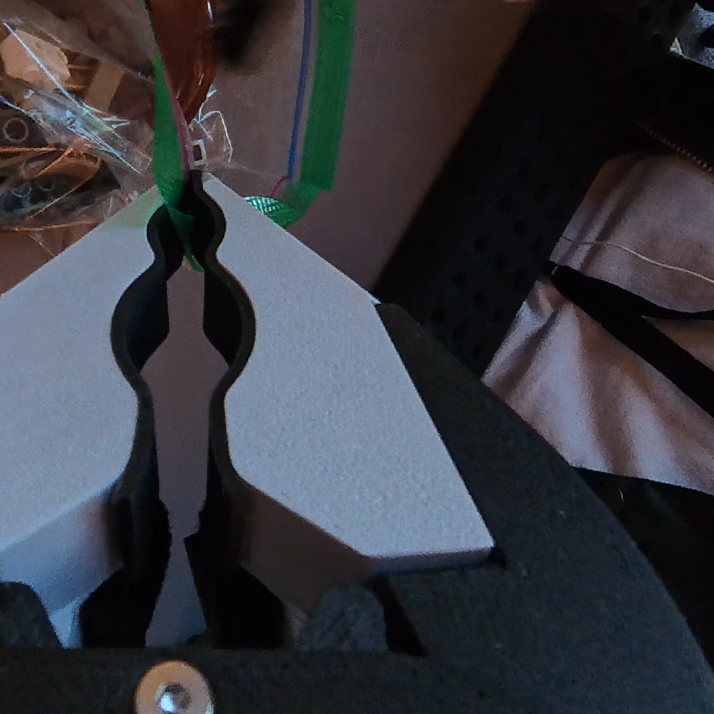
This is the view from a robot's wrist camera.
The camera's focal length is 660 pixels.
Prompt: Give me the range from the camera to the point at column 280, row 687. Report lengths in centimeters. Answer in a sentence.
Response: The distance between the lens and the point at column 280, row 687 is 5.6 cm.

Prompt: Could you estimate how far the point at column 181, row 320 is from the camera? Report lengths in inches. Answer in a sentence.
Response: The camera is separated from the point at column 181, row 320 by 10.2 in.

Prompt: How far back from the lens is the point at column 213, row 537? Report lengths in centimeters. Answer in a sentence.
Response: The camera sees the point at column 213, row 537 at a depth of 32.3 cm.

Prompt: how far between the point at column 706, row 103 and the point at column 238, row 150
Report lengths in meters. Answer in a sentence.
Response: As the crow flies, the point at column 706, row 103 to the point at column 238, row 150 is 0.346 m.

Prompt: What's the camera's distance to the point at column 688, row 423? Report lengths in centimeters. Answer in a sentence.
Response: The estimated depth of the point at column 688, row 423 from the camera is 35.8 cm.

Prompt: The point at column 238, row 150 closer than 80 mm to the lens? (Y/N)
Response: N.

